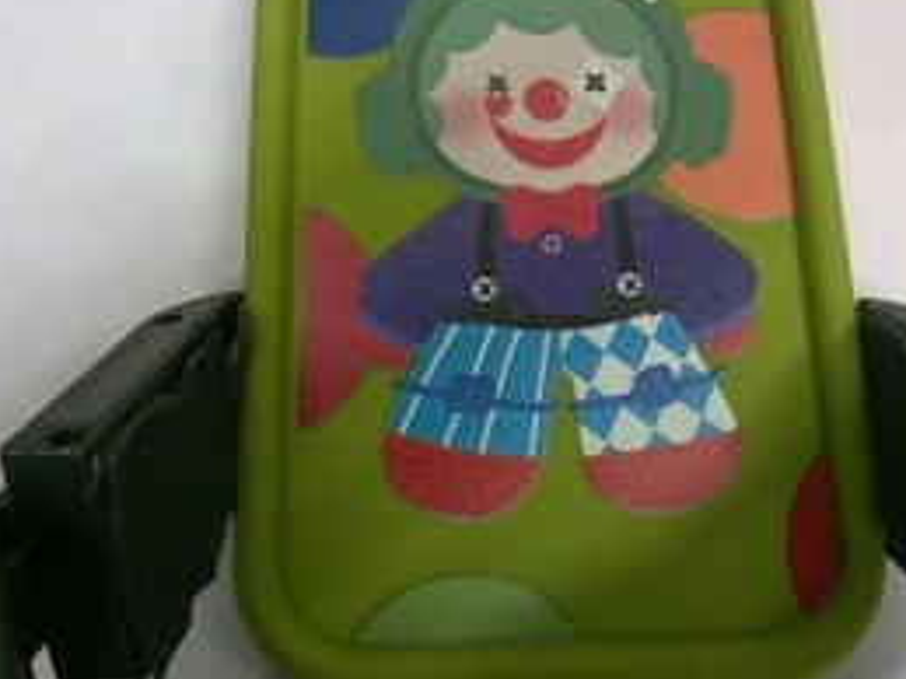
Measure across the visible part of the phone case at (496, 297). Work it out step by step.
Real span ≈ 6.9 cm
Endpoints: (246, 297), (851, 297)
Apparent span = 851 − 246 = 605 px
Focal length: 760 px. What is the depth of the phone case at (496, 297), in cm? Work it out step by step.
Depth = focal length × real span ÷ apparent span = 760 × 6.9 ÷ 605 = 8.7 cm
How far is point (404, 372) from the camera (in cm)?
8.5
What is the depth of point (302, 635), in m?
0.08
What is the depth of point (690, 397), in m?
0.08
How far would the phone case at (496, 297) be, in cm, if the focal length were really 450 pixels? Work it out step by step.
Depth = focal length × real span ÷ apparent span = 450 × 6.9 ÷ 605 = 5.1 cm
